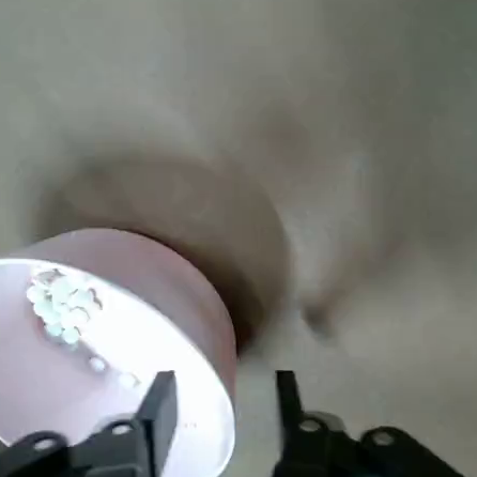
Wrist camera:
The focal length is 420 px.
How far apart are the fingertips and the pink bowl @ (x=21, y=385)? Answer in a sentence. The distance separating the pink bowl @ (x=21, y=385) from the fingertips is 96mm.
